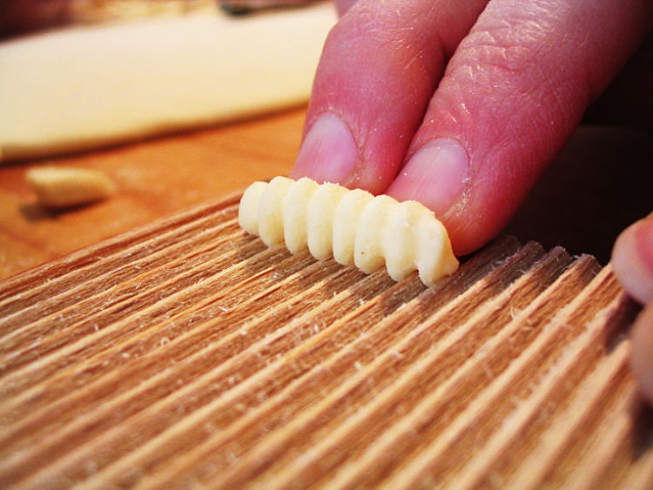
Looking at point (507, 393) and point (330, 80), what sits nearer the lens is point (507, 393).
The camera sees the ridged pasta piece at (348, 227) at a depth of 12.7 cm.
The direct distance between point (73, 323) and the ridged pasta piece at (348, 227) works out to 4.0 cm.
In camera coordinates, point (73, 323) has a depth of 12.1 cm.
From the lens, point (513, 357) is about 10.9 cm away.
